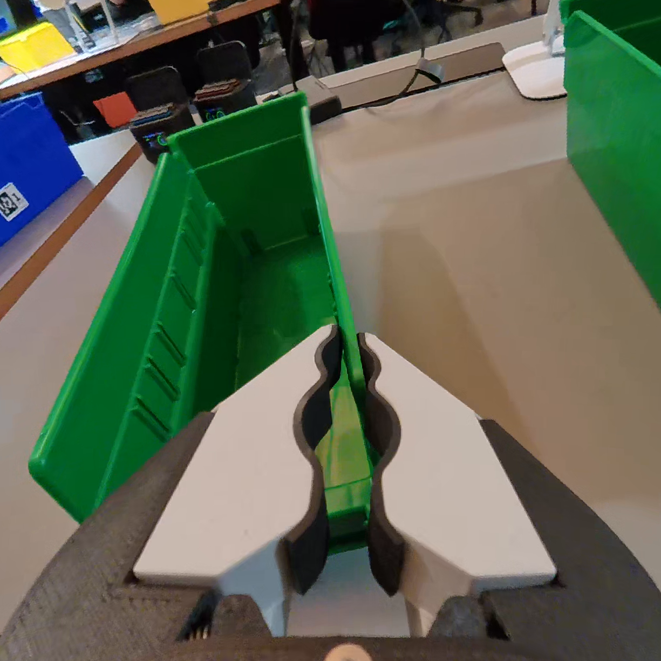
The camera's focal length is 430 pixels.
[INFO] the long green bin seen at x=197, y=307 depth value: 263 millimeters
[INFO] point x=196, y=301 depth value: 265 millimeters
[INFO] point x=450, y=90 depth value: 536 millimeters
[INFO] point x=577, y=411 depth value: 198 millimeters
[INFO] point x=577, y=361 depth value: 219 millimeters
